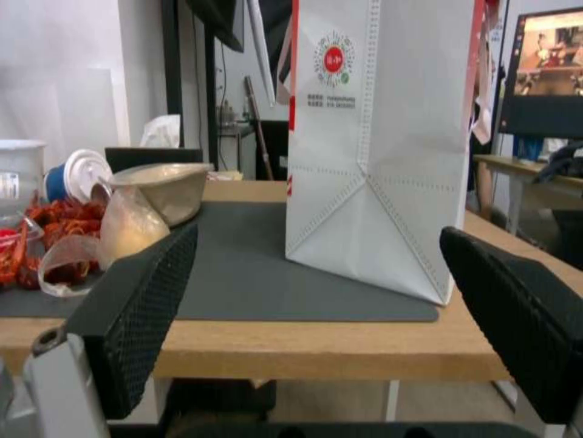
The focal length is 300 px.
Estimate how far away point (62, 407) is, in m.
0.060
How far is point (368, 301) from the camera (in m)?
0.302
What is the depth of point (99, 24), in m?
0.782
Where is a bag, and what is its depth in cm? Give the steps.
Location: (382, 145)
Edges: (289, 146), (468, 153)
Span in pixels = sqrt((468 - 289)^2 + (153 - 146)^2) = 179 px
Physical span ≈ 18.8 cm
Distance from the camera = focal length * physical span / span in pixels = 300 * 18.8 / 179 = 31.5 cm
